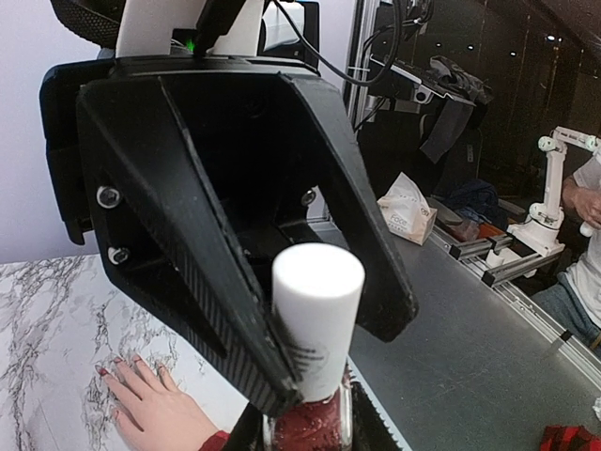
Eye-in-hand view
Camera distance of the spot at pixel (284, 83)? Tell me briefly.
Estimated at 9.4 cm.
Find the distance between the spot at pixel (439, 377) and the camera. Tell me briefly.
Close to 38.7 cm.
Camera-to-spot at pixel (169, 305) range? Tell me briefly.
7.2 cm.
